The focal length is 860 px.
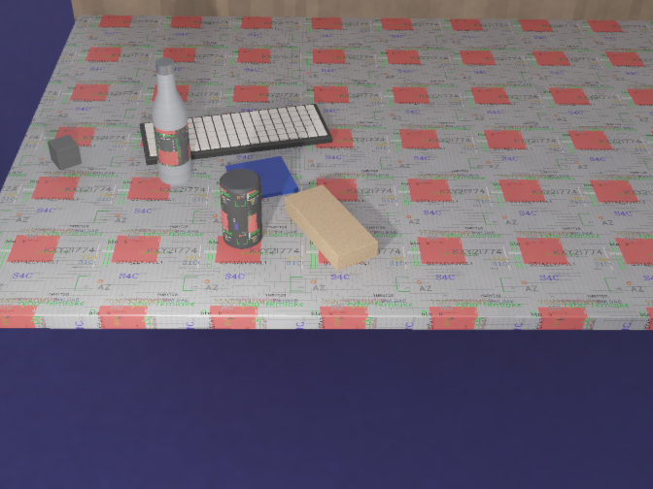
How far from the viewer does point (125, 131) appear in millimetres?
1679

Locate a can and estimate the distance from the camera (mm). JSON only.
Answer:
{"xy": [241, 208], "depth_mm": 1358}

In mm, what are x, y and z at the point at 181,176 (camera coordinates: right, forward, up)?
(-261, 1541, 123)

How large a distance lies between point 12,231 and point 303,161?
1.756ft

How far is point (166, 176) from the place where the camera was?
153.9cm

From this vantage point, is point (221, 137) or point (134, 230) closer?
point (134, 230)

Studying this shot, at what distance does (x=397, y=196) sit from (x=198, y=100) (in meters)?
0.505

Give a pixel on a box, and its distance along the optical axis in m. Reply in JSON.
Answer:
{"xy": [330, 227], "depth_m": 1.417}

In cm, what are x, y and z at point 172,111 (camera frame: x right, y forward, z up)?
(-26.2, 145.7, 22.7)

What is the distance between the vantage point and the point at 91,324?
1304 millimetres

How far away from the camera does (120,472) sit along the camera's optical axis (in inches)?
84.49

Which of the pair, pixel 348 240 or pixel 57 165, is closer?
pixel 348 240

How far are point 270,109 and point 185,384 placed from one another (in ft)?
3.150

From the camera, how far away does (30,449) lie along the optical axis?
2.188 meters

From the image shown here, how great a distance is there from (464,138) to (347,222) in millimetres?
395

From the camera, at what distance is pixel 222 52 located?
1.936m

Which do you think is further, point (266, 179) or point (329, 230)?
point (266, 179)

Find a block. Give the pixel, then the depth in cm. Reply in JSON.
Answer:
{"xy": [64, 152], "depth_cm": 155.6}

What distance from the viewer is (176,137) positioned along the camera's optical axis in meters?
1.486

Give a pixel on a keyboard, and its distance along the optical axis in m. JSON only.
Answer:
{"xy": [247, 132], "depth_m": 1.658}

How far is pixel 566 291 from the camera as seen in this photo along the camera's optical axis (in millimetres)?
1362
